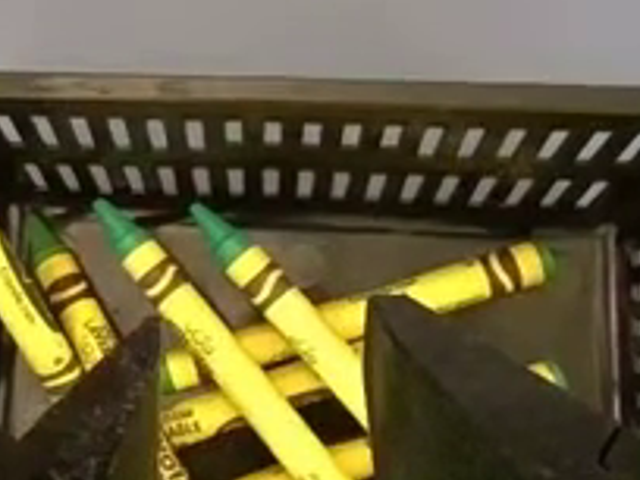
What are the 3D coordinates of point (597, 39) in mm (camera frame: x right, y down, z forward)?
(57, -43, 226)

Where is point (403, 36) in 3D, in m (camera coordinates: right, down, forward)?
(0.017, -0.044, 0.224)

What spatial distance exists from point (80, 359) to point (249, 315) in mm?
37

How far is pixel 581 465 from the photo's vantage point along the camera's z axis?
73mm

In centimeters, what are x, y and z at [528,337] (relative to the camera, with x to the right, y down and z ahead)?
(4.0, 1.9, 21.6)

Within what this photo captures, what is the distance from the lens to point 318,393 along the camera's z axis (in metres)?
0.206

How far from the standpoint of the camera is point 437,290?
20.6cm

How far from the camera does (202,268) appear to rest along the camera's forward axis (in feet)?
0.699

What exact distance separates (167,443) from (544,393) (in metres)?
0.126

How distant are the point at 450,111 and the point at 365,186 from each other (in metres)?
0.035

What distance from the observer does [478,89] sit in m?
0.169

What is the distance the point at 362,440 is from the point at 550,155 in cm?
6.5

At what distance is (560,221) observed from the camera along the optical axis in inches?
8.47

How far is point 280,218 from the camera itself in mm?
213

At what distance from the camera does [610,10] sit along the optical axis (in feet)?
0.743

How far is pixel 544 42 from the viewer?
225 mm

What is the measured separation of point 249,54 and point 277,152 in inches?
1.75
